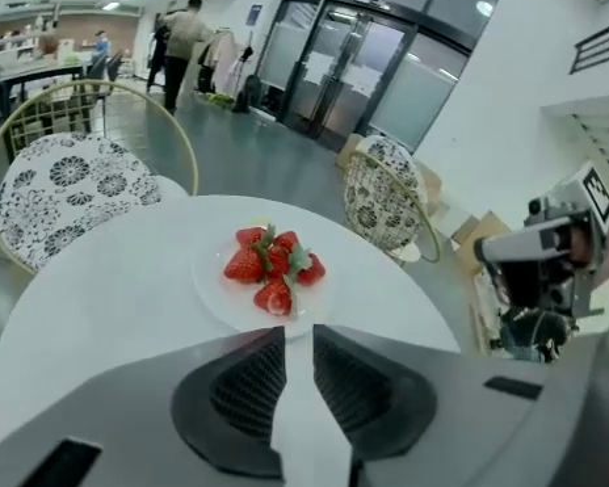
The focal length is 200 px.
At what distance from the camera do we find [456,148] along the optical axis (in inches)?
86.84

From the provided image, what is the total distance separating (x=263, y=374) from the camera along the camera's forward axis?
9.0 cm

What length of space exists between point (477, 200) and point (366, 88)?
243.2cm

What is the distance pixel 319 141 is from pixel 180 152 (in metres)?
2.499

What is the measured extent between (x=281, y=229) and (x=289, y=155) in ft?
8.406

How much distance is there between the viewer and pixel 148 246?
6.70 inches

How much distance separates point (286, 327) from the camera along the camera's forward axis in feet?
0.553

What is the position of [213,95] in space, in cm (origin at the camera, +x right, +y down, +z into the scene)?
(-172.9, -282.7, 298.0)

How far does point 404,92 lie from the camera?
242.7cm

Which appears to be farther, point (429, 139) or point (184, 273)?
point (429, 139)

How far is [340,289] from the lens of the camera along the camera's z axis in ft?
0.777

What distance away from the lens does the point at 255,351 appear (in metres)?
0.084

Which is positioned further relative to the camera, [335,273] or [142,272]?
[335,273]

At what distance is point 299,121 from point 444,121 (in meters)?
2.444

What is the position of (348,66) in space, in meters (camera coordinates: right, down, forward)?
(0.764, -2.913, 2.538)

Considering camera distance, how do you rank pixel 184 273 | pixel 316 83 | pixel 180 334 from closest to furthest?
pixel 180 334
pixel 184 273
pixel 316 83

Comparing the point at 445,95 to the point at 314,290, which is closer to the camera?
the point at 314,290

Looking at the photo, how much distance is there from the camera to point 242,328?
15.1 centimetres

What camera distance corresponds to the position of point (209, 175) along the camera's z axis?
1.650m

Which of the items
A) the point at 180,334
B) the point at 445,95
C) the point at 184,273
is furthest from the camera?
the point at 445,95

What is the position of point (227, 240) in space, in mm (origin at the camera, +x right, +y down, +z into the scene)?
(-85, -2, 210)

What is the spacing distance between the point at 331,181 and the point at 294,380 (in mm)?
2476

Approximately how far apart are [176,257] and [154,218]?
6.6cm
